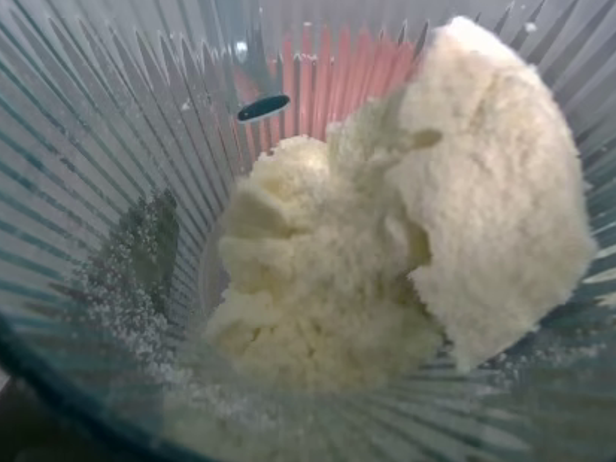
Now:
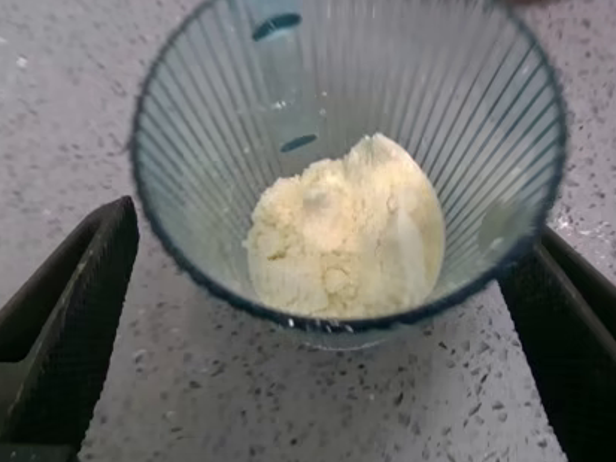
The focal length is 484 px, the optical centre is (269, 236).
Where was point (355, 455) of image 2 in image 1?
out of view
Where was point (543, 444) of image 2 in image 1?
out of view
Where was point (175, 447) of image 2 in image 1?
out of view
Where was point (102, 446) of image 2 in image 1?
out of view
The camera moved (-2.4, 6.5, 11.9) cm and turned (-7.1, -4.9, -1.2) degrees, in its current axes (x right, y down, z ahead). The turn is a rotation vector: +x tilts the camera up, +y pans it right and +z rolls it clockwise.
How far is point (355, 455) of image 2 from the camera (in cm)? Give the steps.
Match in image 1: out of view, so can't triangulate
Depth ~ 17.0 cm
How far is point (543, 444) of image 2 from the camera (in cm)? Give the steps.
Match in image 1: out of view, so can't triangulate
Depth ~ 16.4 cm
